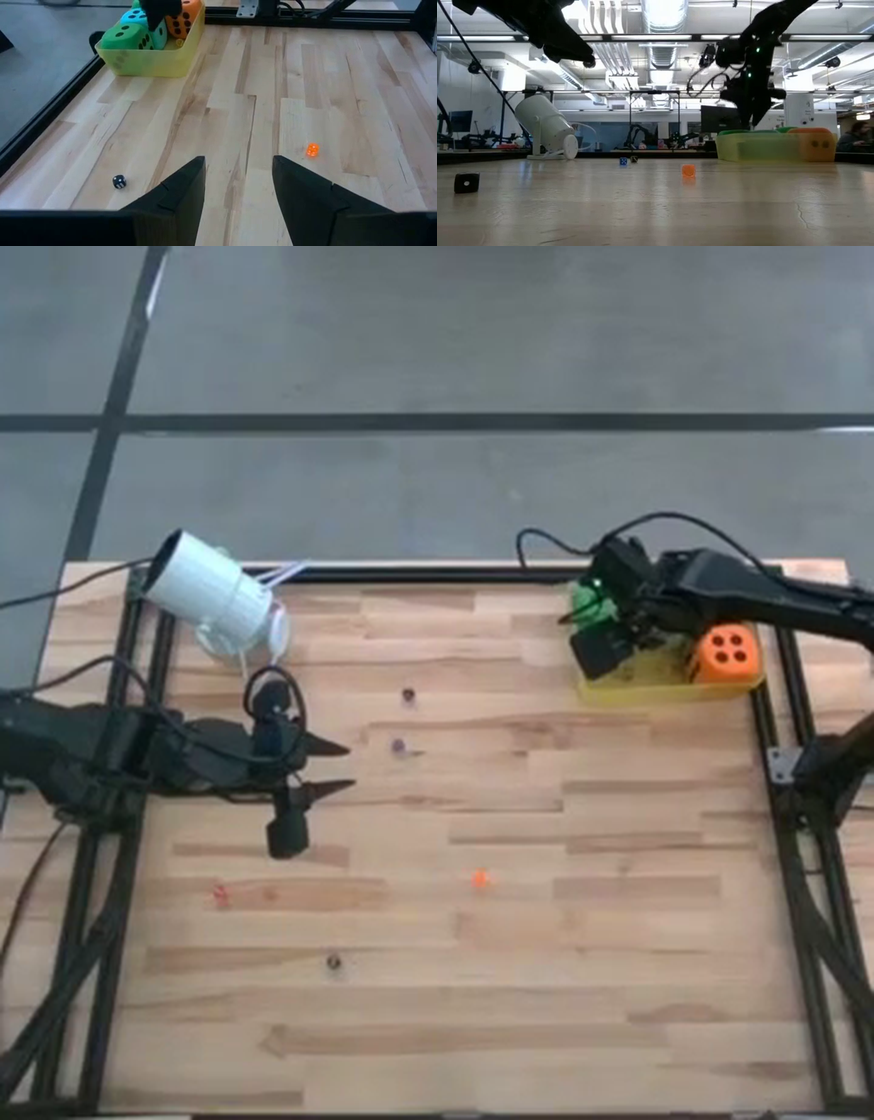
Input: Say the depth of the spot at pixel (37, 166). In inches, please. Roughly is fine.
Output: About 13 inches.
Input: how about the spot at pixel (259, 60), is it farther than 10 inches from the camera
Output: Yes.
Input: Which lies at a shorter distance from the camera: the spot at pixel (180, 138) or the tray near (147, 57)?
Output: The spot at pixel (180, 138).
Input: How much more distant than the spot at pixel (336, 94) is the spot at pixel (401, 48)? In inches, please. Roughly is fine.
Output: About 3 inches.
